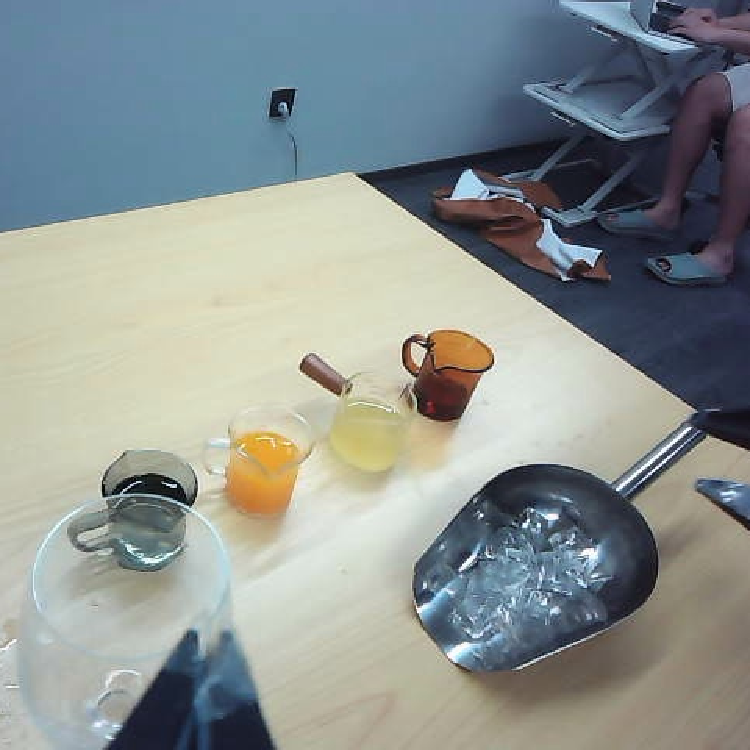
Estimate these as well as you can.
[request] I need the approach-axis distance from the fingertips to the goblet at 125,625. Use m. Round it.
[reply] 0.24 meters.
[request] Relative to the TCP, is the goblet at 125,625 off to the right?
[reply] No.
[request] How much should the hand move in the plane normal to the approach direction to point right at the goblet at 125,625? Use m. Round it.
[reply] Left 0.08 meters, down 0.26 meters.
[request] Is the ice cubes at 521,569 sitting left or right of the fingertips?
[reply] Right.
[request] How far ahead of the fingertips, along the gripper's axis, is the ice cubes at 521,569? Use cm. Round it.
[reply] 29 centimeters.
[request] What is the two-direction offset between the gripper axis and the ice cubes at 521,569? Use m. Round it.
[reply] Right 0.17 meters, down 0.26 meters.
